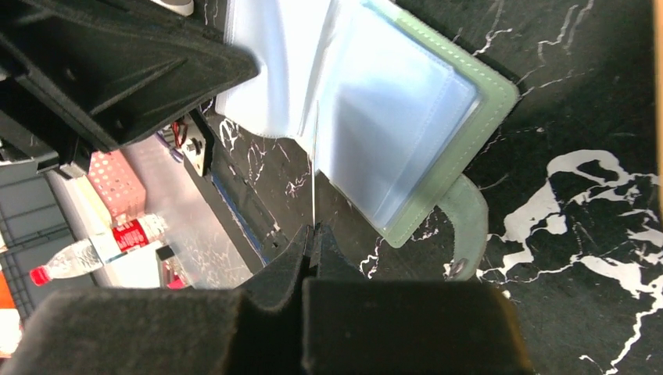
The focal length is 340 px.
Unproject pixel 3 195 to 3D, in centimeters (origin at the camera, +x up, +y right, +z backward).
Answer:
(-2.8, -198.0, -202.2)

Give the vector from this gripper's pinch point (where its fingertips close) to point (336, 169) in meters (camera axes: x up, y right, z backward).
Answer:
(0.030, 0.010, -0.043)

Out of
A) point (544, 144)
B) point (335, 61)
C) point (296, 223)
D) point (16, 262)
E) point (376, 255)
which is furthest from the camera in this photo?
point (16, 262)

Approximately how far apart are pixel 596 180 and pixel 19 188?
2818 millimetres

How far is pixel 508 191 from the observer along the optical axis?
5.25 inches

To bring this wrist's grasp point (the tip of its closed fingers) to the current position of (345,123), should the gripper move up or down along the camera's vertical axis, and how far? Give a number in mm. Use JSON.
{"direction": "up", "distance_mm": 52}

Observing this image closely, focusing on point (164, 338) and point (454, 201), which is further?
point (454, 201)

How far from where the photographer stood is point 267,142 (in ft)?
0.851

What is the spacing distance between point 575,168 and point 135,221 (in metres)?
0.775

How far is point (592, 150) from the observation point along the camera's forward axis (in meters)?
0.108

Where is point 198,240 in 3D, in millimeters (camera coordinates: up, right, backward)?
(-78, -212, -535)

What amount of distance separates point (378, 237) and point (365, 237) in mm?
12

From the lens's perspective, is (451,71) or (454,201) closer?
(451,71)

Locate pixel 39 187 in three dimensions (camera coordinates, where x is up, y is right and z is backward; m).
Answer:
(0.020, -1.850, -2.118)

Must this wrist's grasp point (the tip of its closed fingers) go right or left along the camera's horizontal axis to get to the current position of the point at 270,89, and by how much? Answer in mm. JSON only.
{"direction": "left", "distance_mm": 26}

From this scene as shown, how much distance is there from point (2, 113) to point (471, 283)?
170 millimetres

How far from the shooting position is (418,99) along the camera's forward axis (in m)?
0.139

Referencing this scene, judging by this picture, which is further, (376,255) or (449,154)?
(376,255)

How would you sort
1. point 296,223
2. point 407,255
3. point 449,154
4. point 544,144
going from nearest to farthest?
point 544,144 → point 449,154 → point 407,255 → point 296,223

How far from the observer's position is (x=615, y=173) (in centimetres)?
10.6

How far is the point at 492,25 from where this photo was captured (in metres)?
0.117

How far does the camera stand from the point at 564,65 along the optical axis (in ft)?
0.347

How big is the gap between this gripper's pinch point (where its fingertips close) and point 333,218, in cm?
8.1

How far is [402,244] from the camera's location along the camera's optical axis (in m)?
0.190

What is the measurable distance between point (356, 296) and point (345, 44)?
0.146 meters

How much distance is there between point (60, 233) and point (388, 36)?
2577 mm

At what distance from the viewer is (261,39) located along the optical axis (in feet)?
0.552
